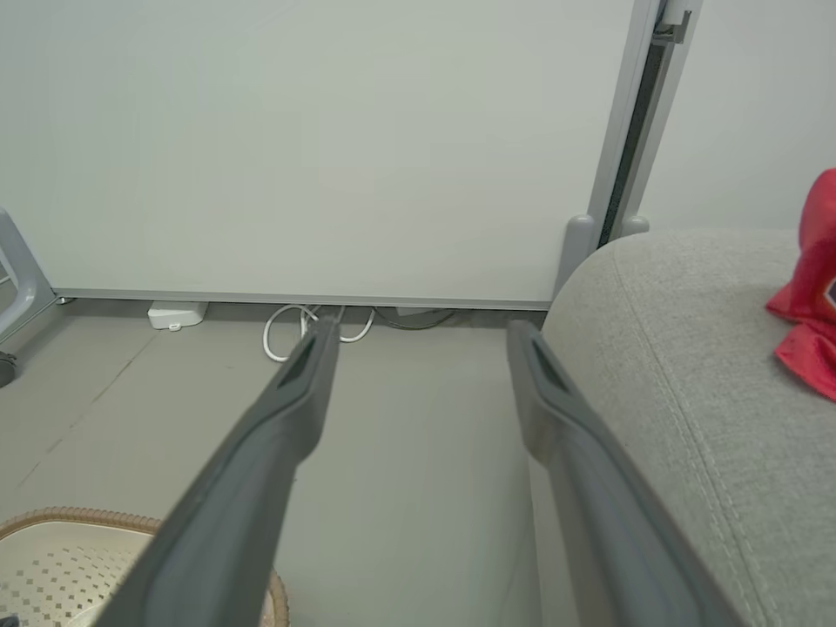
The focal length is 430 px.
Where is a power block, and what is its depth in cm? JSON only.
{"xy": [178, 314], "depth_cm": 78.3}
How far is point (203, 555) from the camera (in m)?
0.06
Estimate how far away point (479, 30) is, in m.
0.49
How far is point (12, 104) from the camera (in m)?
0.57
